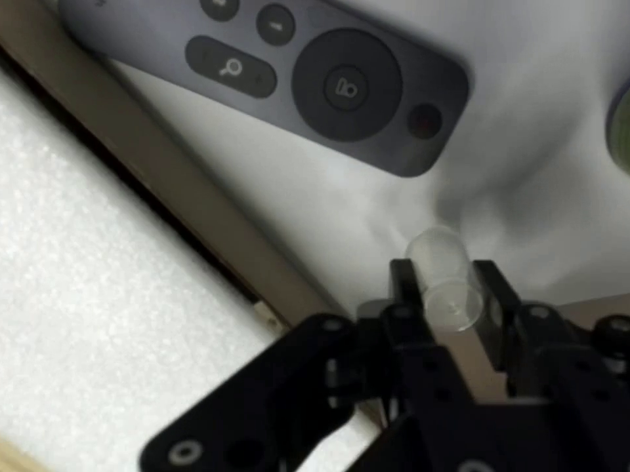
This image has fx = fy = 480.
From the lens, the spot at x=559, y=82 is about 16.8 cm away.
The camera is separated from the spot at x=602, y=254 by 19.6 cm.
As the crow flies, the cap at x=453, y=305 to the spot at x=602, y=254 is 10.0 cm.
The cap at x=453, y=305 is at a depth of 13.9 cm.
The picture puts the spot at x=482, y=415 at a depth of 7.9 cm.
Comparing the spot at x=462, y=171 and the spot at x=483, y=311, the more distant object is the spot at x=462, y=171.
In camera coordinates, the spot at x=262, y=145 has a depth of 18.7 cm.
